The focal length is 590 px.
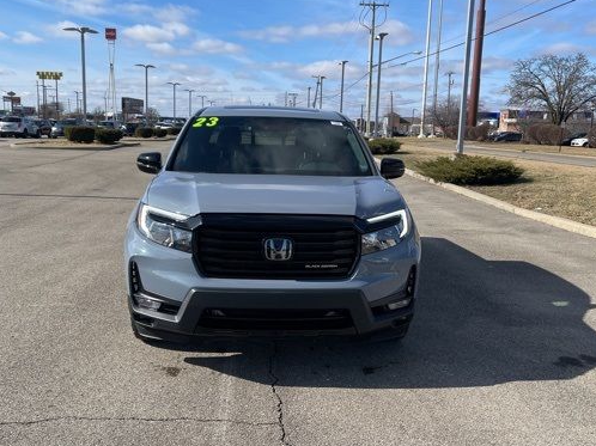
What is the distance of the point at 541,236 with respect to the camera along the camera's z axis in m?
9.38

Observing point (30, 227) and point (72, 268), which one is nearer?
point (72, 268)

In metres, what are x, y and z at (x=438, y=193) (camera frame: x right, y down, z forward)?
(3.64, -0.78, 15.42)

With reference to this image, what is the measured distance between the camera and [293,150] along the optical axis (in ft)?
16.9

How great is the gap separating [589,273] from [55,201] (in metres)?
9.53

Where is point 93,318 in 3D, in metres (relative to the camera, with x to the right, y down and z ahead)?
(-1.70, 0.80, 4.91)

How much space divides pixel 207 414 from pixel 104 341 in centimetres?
140

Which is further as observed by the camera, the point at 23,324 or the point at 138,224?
the point at 23,324

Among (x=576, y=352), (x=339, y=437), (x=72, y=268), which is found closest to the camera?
(x=339, y=437)

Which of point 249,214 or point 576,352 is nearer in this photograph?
point 249,214

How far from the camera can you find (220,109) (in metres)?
5.80

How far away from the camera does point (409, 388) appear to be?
12.6 ft

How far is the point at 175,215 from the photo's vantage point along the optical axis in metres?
3.76

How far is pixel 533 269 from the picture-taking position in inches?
281

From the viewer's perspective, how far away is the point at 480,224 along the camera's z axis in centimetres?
1053

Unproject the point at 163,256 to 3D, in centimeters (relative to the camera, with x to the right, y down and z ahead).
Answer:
(-84, 21, 367)

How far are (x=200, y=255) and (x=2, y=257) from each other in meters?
4.32

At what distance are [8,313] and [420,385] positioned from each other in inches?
135

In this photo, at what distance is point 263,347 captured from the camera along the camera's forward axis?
442cm

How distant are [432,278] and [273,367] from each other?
2.97m

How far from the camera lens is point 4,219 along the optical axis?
9.42 meters

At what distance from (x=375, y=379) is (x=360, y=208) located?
3.73 ft

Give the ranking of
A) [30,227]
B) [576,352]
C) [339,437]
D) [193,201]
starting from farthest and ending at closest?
1. [30,227]
2. [576,352]
3. [193,201]
4. [339,437]
